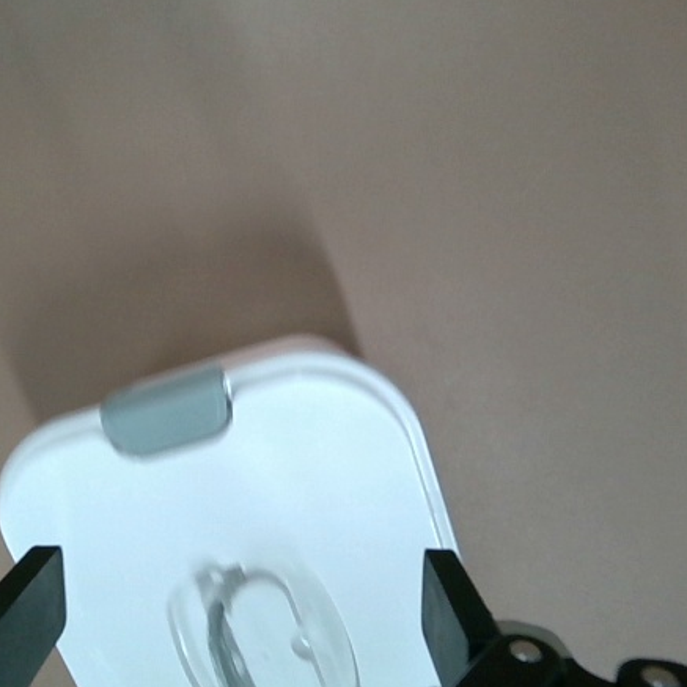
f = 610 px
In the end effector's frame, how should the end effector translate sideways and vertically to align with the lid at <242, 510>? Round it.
Go 1 centimeter left and 3 centimeters down.
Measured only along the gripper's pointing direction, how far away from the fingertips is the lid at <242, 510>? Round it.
Close to 15 centimeters.
